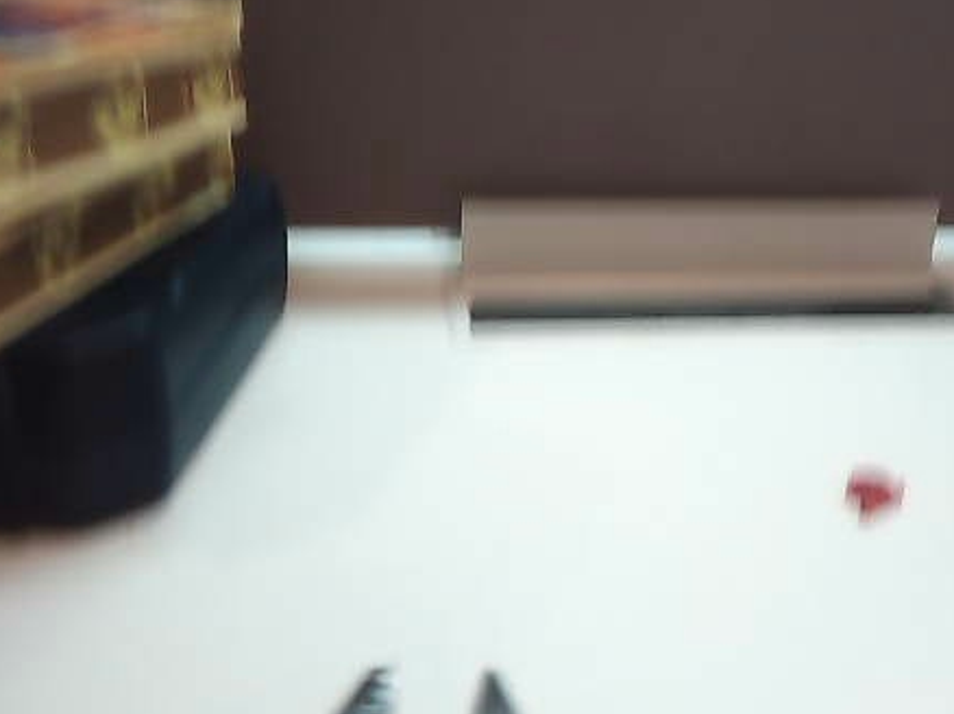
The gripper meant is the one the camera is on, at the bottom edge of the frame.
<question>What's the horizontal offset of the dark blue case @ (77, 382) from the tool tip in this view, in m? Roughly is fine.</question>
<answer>left by 0.18m</answer>
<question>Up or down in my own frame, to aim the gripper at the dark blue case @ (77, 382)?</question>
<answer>down</answer>
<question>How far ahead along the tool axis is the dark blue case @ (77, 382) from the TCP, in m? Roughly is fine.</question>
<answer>around 0.27m</answer>
